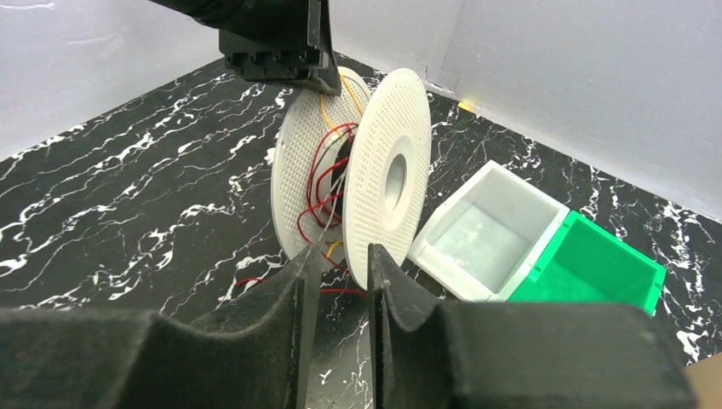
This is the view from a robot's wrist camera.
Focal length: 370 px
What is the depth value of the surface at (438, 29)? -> About 69.9 centimetres from the camera.
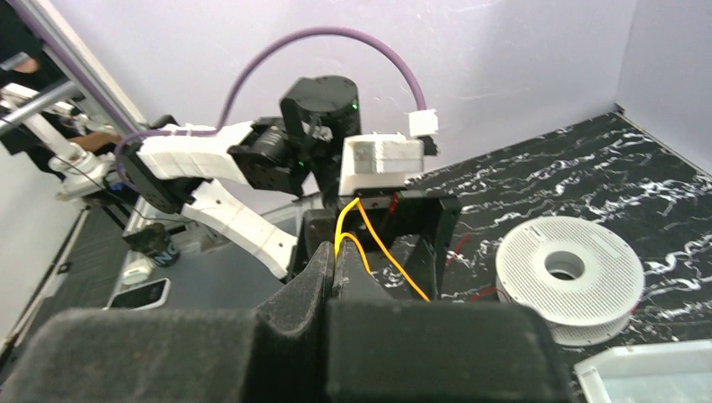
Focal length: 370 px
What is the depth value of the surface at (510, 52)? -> About 75.7 centimetres from the camera.
